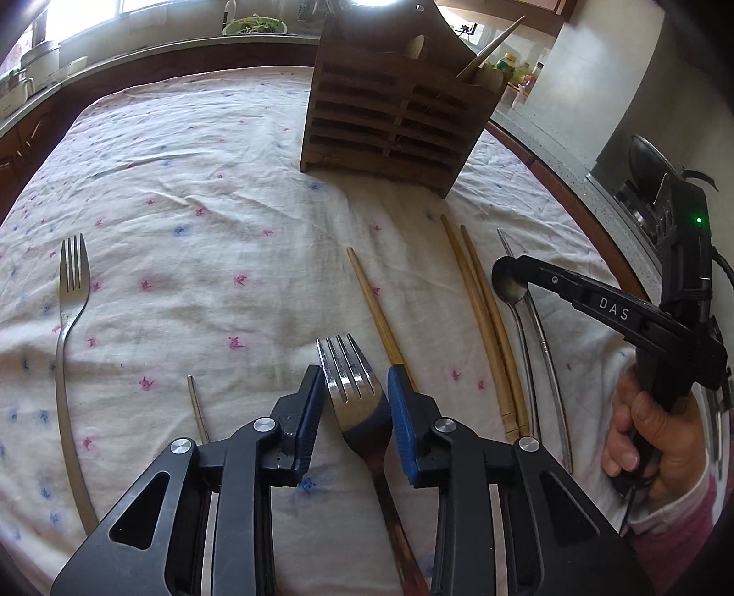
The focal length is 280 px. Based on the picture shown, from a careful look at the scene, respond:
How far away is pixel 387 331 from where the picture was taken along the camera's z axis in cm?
14.9

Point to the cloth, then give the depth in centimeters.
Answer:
(207, 184), 18.4 centimeters

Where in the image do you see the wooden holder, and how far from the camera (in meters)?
(395, 110), 0.179 meters

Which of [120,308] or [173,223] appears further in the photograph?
[173,223]

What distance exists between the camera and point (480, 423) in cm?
13.2

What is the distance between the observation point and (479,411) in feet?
0.447

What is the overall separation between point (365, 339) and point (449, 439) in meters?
0.079

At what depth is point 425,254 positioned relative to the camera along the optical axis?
19.5 centimetres

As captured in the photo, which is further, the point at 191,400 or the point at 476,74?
the point at 476,74

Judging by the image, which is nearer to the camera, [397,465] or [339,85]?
[397,465]

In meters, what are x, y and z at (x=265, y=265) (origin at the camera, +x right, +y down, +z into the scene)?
(-0.050, -0.020, 0.156)

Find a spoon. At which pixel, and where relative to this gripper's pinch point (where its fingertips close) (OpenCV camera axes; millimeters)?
(514, 294), offset (122, -40, 59)

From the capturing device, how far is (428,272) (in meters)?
0.185

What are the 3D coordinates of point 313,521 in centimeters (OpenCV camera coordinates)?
(-1.7, 9.1, 9.0)

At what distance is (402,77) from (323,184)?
10.7 centimetres

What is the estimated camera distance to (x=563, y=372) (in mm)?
167

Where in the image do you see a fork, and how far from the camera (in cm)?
(356, 390), 11.5 cm

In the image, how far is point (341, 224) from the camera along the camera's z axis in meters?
0.190

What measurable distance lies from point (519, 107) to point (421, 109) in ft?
3.011

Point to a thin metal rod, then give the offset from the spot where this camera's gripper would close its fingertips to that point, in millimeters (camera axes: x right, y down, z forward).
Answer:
(197,409), offset (-68, 12, -27)

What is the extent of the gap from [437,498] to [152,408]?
0.450ft

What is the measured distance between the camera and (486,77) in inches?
6.53
